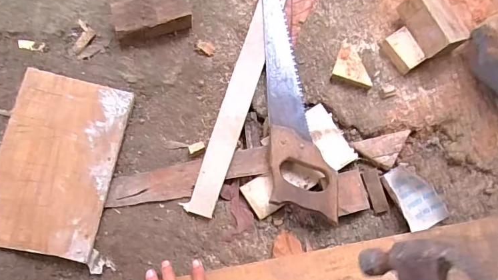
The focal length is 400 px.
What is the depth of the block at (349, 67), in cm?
60.9
